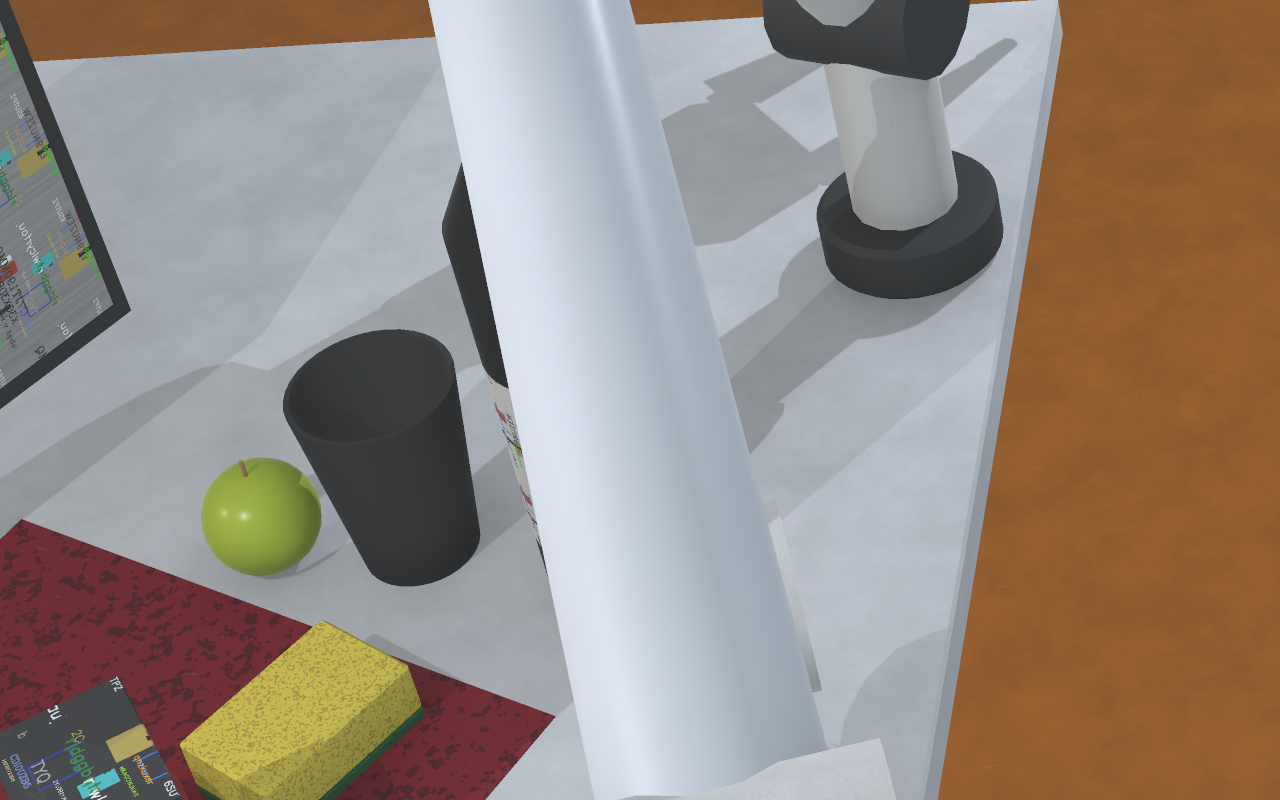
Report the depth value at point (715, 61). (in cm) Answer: 198cm
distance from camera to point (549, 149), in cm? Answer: 100cm
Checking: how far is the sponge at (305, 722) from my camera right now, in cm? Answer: 155cm
